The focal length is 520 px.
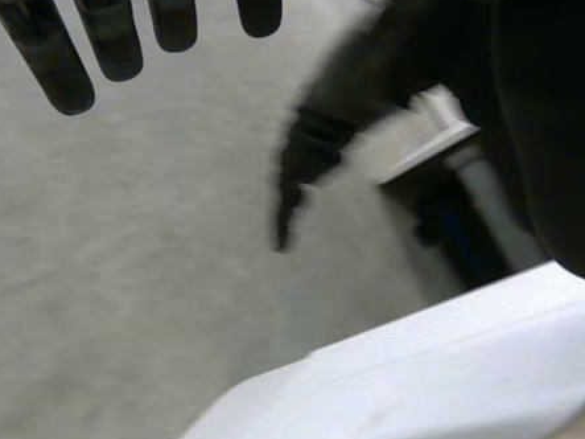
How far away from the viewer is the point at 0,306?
633 millimetres

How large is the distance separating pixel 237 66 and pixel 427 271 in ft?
2.915

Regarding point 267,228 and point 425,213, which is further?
point 425,213

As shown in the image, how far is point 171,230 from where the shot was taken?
915 mm

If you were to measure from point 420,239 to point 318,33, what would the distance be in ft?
2.731

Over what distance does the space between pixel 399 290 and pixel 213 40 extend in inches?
33.57

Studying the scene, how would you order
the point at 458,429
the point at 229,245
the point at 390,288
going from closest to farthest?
the point at 458,429 < the point at 229,245 < the point at 390,288

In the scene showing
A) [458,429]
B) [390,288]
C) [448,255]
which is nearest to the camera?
[458,429]

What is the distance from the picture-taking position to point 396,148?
197.4 cm

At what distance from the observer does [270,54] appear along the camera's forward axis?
1528 millimetres

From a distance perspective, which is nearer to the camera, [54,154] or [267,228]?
[54,154]

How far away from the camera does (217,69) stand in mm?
1268

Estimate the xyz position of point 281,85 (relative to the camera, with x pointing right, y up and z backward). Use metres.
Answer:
(-0.031, 0.388, -1.500)

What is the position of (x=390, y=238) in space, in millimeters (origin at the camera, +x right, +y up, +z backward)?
(297, -58, -1598)

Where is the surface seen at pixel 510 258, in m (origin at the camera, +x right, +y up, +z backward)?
(0.684, -0.122, -1.656)

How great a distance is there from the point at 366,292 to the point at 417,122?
4.005 ft

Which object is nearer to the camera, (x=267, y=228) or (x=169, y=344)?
(x=169, y=344)

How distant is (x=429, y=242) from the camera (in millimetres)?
1828

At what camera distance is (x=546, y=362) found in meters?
0.396

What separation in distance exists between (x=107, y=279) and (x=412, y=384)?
0.488m

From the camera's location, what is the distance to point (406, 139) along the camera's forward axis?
209.8 centimetres

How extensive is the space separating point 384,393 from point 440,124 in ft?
6.863

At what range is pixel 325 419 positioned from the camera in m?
0.517
